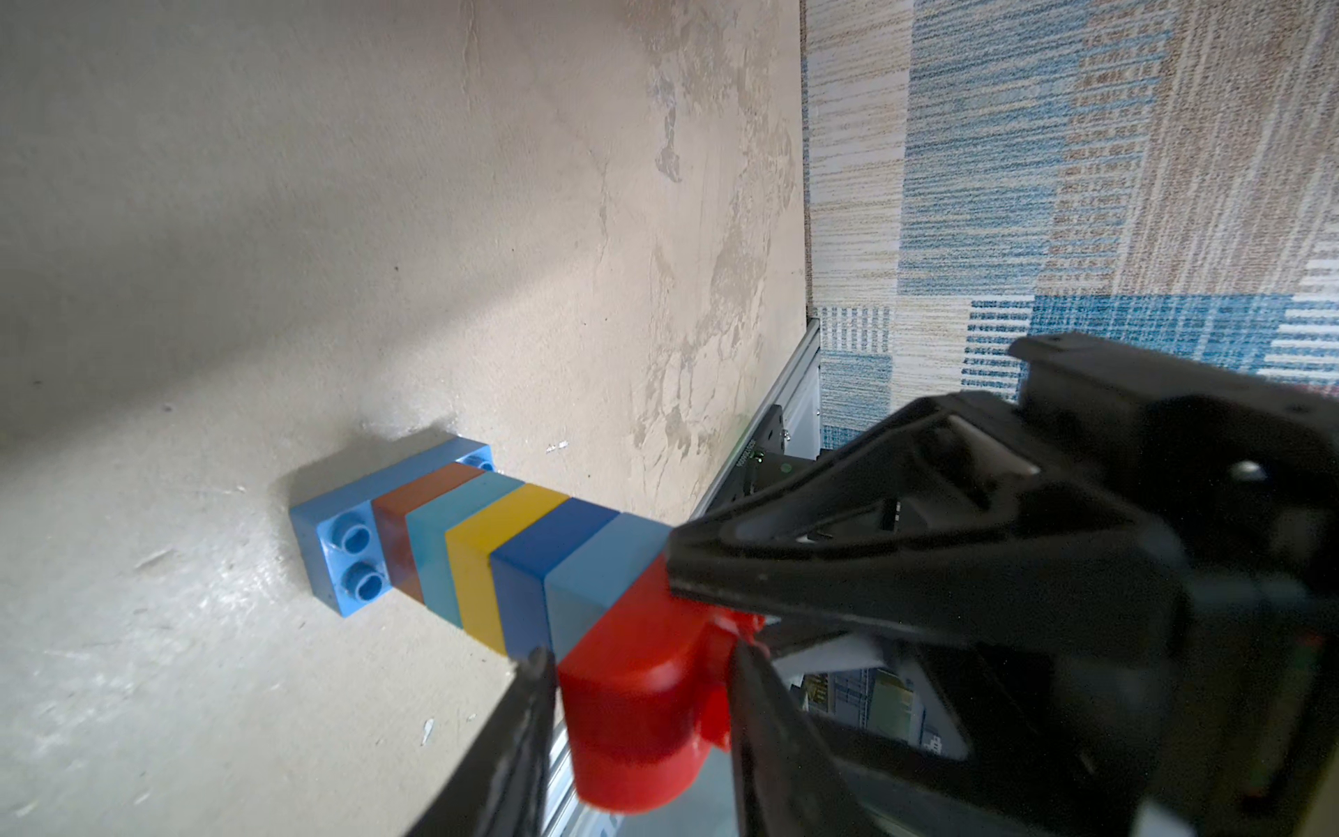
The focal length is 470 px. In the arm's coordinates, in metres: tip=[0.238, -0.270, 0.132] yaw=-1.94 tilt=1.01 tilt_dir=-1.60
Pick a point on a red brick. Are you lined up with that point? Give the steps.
Red brick: pixel (637, 695)
Spot straight below the gripper: (525, 611)
Error right in the image ≈ -0.010 m (as if seen from straight overhead; perspective puts the point's pixel right of the landing spot)
Error up in the image ≈ 0.004 m
Image right, in the arm's axes = (cos(yaw), sin(yaw)) = (cos(-1.94), sin(-1.94)) = (-0.361, -0.933)
Image up, in the arm's axes = (-sin(yaw), cos(yaw)) = (0.933, -0.361)
Move = error right · image right + error up · image up = -0.010 · (-0.361, -0.933) + 0.004 · (0.933, -0.361) = (0.007, 0.008) m
Goal = tip + move = (0.238, -0.270) + (0.007, 0.008) = (0.245, -0.262) m
Length of the move = √(0.007² + 0.008²) = 0.011 m
Lined up (within 0.02 m)? 0.011 < 0.02, so yes
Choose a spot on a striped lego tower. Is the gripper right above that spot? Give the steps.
Striped lego tower: pixel (464, 551)
Spot straight below the gripper: (525, 611)
Error right in the image ≈ 0.003 m
Error up in the image ≈ 0.006 m
Image right, in the arm's axes = (cos(yaw), sin(yaw)) = (cos(-1.94), sin(-1.94)) = (-0.361, -0.933)
Image up, in the arm's axes = (-sin(yaw), cos(yaw)) = (0.933, -0.361)
Move = error right · image right + error up · image up = 0.003 · (-0.361, -0.933) + 0.006 · (0.933, -0.361) = (0.005, -0.005) m
Goal = tip + move = (0.238, -0.270) + (0.005, -0.005) = (0.243, -0.275) m
Length of the move = √(0.005² + (-0.005)²) = 0.007 m
Lined up (within 0.02 m)? 0.007 < 0.02, so yes
